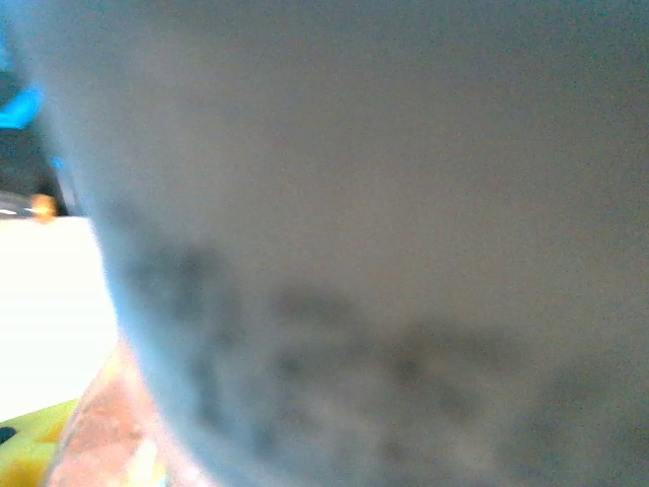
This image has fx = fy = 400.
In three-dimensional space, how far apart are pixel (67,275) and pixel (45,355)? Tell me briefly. Close to 11.2 centimeters.
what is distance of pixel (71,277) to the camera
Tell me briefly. Depth: 50.8 centimeters.
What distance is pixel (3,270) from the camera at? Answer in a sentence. The depth is 49.1 centimeters.
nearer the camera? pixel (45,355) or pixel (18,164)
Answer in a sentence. Pixel (45,355) is closer.
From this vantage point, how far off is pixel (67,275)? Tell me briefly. About 50.7 centimeters from the camera.
